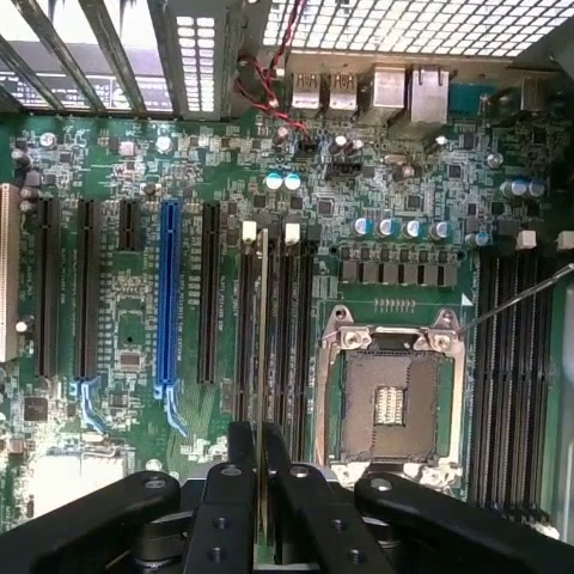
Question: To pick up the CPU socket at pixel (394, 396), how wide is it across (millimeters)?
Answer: 78 millimeters

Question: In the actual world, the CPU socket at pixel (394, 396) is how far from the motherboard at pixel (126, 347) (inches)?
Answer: 5.5 inches

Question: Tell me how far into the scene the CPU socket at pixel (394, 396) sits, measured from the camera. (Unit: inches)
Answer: 9.5 inches

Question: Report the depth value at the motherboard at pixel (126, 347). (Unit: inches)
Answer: 9.5 inches

